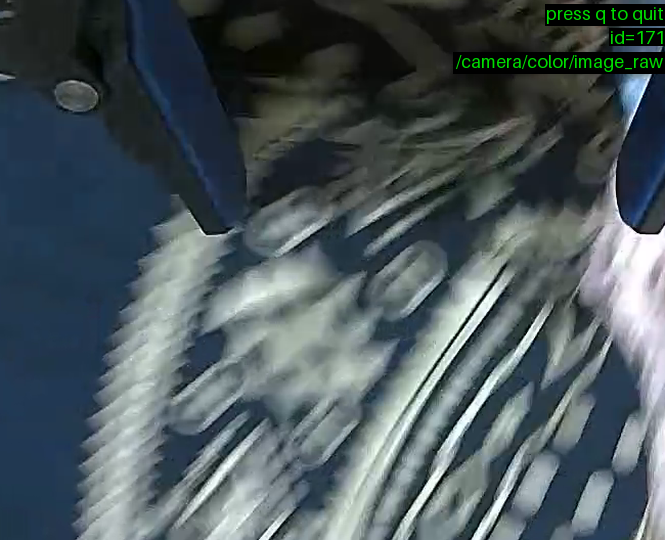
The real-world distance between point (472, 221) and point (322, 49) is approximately 2 inches.
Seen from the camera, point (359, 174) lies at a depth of 6 inches.
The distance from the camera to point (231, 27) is 5 inches.
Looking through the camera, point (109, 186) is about 5 inches away.
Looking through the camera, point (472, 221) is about 6 inches away.
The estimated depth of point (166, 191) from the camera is 6 inches.
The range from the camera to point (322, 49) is 5 inches.
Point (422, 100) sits 6 inches from the camera.
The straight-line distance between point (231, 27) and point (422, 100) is 2 inches.
